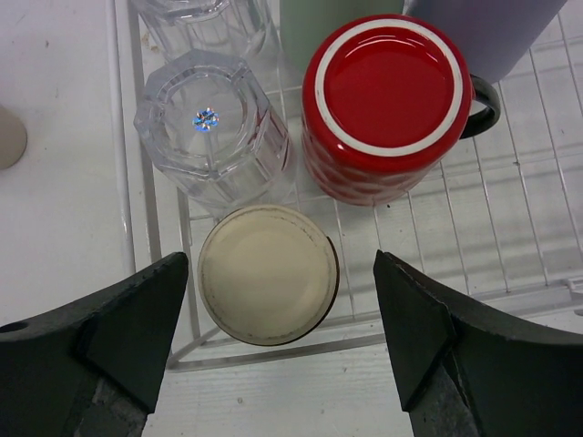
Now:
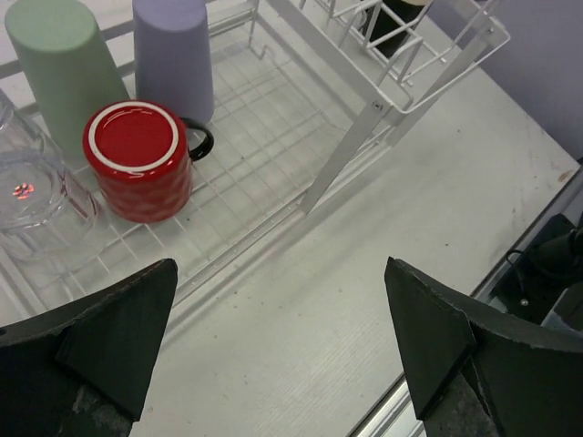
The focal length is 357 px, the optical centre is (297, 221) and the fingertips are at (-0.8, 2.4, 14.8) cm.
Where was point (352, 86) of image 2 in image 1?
out of view
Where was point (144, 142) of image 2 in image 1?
[397, 106]
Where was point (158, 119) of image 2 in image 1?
[438, 71]
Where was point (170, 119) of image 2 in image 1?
[459, 79]
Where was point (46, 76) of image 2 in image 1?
out of view
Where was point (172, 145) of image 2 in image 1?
[439, 128]
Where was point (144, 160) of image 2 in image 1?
[382, 138]
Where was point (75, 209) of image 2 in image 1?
[258, 169]
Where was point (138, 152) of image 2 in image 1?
[379, 120]
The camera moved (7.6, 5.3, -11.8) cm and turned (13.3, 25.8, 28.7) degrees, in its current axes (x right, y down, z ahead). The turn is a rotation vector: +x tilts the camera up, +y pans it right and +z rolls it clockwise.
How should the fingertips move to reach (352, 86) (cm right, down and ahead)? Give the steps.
In image 1: out of view, so can't triangulate
Estimated depth ≈ 23.0 cm
Right of the camera = (x − centre x) × depth ÷ focal length = (352 − 297) × 23.0 ÷ 357 = 3.5 cm
Down from the camera = (y − centre y) × depth ÷ focal length = (86 − 221) × 23.0 ÷ 357 = -8.7 cm
Offset = (right, down, depth) − fingertips = (3.5, -8.7, 23.0) − (-0.8, 2.4, 14.8) = (4.3, -11.1, 8.2) cm
Would the fingertips close on that exact spot? no
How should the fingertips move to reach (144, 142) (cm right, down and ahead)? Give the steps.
In image 1: (397, 106)
Lens distortion: small
Corrected for the turn = (397, 106) rotated by (-13.3, -25.8, -28.7) degrees = (193, 197)
Parallax in y = 197 − 142 = 55 px
Pixels from centre = 197 − 221 = -24 px
Depth = (focal length × move down − pixels from centre × move ahead) ÷ parallax = (357 × 5.3 − (-24) × (-11.8)) ÷ 55 = (1892.1 − 283.2) ÷ 55 = 1608.9 ÷ 55 = 29.3 cm
Right of the camera ≈ -12.7 cm
Down from the camera ≈ -6.6 cm
Offset = (right, down, depth) − fingertips = (-12.7, -6.6, 29.3) − (-0.8, 2.4, 14.8) = (-11.9, -9.0, 14.5) cm
Would the fingertips close on that exact spot? no
